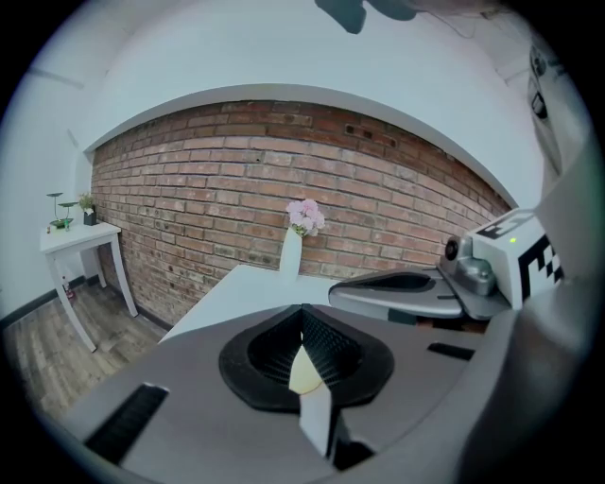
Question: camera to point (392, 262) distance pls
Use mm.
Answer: approximately 581 millimeters

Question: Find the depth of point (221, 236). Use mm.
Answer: approximately 578 millimeters

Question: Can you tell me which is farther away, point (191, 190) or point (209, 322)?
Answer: point (191, 190)

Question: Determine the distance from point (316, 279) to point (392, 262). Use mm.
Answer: approximately 359 millimeters

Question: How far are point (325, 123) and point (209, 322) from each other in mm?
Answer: approximately 751 millimeters

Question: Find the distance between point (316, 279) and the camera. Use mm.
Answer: approximately 591 millimeters

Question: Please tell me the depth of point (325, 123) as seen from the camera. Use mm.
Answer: approximately 467 millimeters

